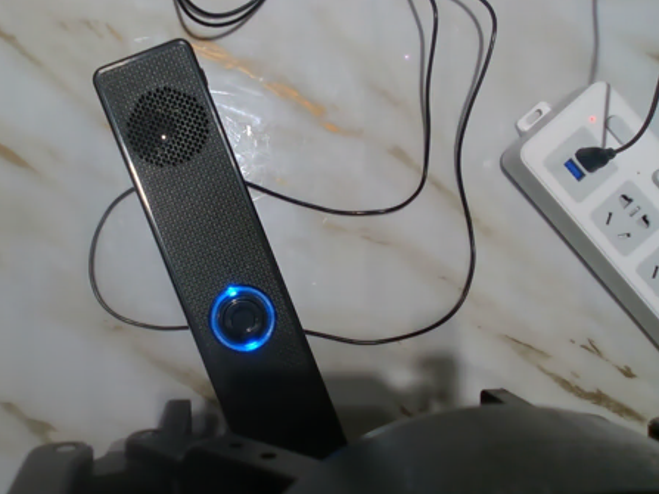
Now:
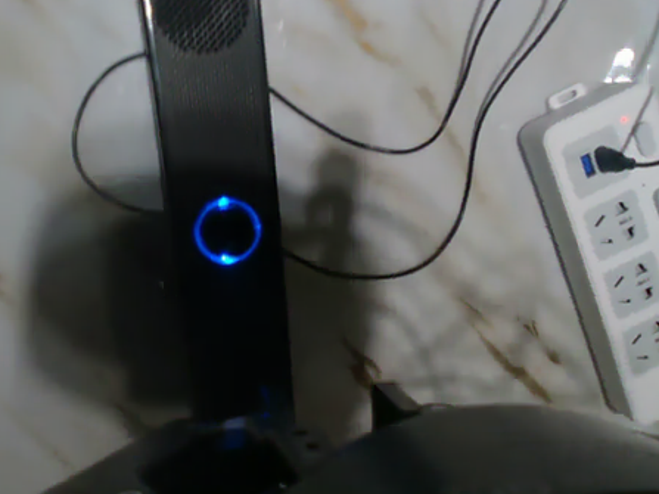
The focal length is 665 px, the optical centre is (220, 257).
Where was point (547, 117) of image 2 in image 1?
[521, 139]
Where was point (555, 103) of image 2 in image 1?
[524, 126]
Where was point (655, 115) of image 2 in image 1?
[621, 107]
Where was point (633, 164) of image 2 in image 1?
[611, 152]
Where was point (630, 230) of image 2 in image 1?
[644, 219]
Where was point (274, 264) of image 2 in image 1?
[298, 339]
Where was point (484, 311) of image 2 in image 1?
[534, 343]
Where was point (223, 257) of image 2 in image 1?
[246, 344]
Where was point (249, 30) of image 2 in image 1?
[213, 134]
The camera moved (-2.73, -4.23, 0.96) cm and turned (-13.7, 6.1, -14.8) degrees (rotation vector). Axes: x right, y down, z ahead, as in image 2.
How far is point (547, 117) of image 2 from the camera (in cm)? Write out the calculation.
In image 1: (521, 139)
Lens distortion: small
Without the rotation = (521, 139) rotated by (13.7, -6.1, 14.8) degrees = (495, 51)
Disparity in y = 51 - 117 = -66 px
Pixels from centre = 51 - 257 = -206 px
Depth = (focal length * move down - pixels from centre * move ahead) / disparity = (665 * (-4.23) - (-206) * 0.96) / (-66) = (-2812.95 - (-197.76)) / (-66) = -2615.19 / (-66) = 39.6 cm
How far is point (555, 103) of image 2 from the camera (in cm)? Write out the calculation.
In image 1: (524, 126)
Lens distortion: small
Without the rotation = (524, 126) rotated by (13.7, -6.1, 14.8) degrees = (503, 39)
Disparity in y = 39 - 103 = -64 px
Pixels from centre = 39 - 257 = -218 px
Depth = (focal length * move down - pixels from centre * move ahead) / disparity = (665 * (-4.23) - (-218) * 0.96) / (-64) = (-2812.95 - (-209.28)) / (-64) = -2603.67 / (-64) = 40.7 cm
